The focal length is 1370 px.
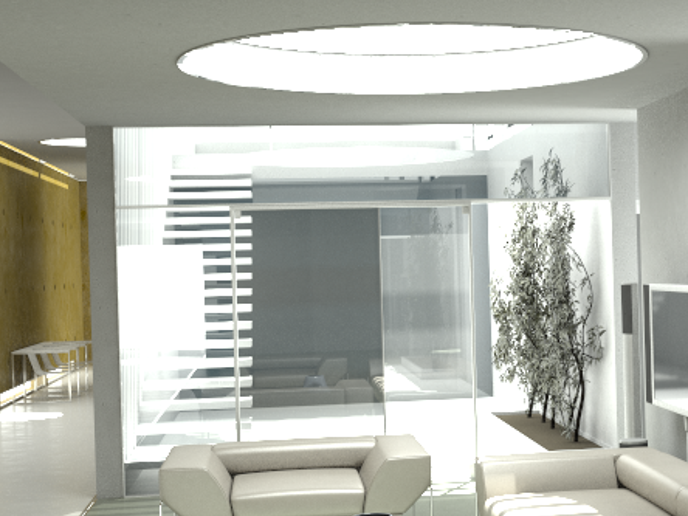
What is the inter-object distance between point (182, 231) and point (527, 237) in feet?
10.7

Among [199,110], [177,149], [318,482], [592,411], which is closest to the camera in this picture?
[318,482]

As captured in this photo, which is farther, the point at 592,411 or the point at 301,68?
the point at 592,411

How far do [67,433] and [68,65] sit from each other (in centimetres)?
798

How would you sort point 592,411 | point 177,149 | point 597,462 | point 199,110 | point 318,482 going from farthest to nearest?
point 592,411, point 177,149, point 199,110, point 318,482, point 597,462

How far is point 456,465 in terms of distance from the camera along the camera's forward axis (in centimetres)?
1036

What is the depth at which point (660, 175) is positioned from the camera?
358 inches

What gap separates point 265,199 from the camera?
34.0 feet

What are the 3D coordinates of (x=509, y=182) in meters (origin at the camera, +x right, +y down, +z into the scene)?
(1.26, -0.58, 10.44)

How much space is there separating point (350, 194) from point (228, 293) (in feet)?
3.82

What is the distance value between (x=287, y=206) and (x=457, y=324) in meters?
1.55

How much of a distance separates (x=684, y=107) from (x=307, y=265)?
3.17 meters

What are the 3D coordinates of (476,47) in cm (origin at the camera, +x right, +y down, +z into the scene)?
(81, -130, 843)

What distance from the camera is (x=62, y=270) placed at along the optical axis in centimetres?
2302

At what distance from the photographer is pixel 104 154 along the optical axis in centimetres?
1029

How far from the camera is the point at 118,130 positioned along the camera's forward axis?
10.3 metres

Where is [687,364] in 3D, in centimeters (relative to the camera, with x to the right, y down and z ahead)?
(200, 62, 785)

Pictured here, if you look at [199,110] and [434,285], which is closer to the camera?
[199,110]

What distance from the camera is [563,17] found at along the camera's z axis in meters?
6.00

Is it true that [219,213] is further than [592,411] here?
No

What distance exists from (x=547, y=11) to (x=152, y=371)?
533cm

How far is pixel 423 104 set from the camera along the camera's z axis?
9201 millimetres

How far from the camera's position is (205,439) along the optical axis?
33.8 ft
